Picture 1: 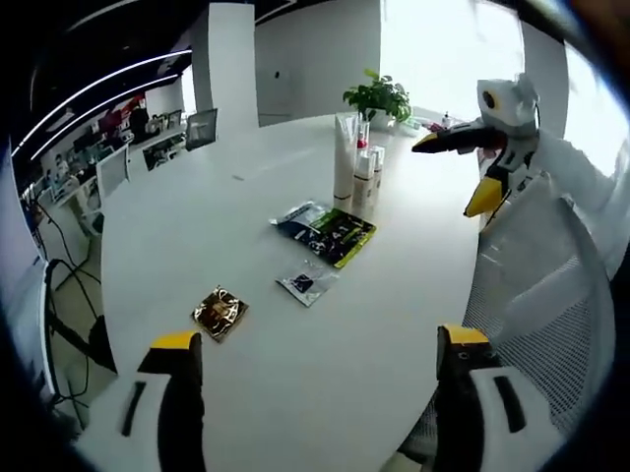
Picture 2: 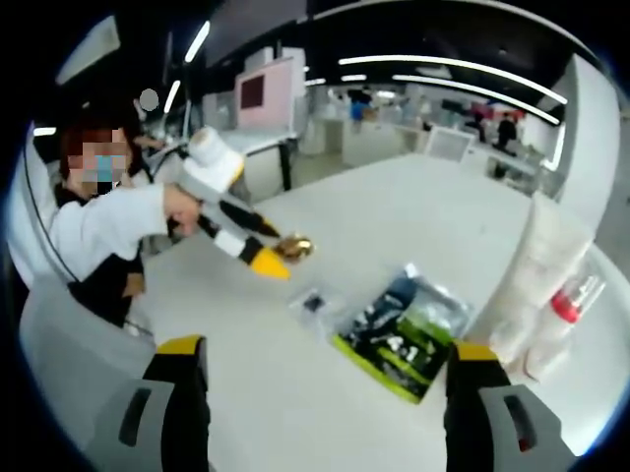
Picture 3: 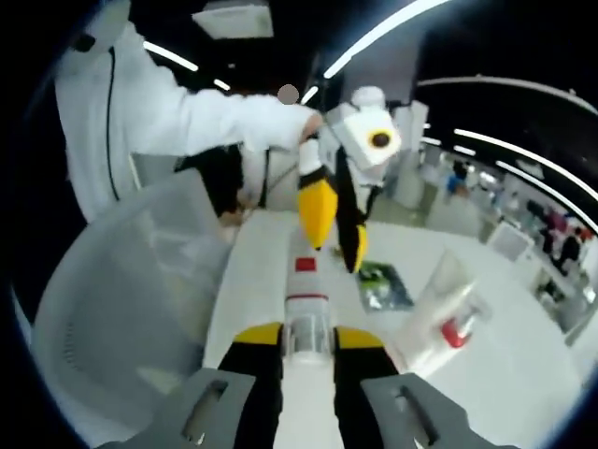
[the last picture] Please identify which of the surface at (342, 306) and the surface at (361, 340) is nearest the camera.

the surface at (361, 340)

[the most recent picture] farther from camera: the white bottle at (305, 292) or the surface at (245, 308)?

the surface at (245, 308)

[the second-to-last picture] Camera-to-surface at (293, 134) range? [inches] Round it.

20 inches

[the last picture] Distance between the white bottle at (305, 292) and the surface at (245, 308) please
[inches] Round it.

9 inches

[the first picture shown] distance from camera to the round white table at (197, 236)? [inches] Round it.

14 inches

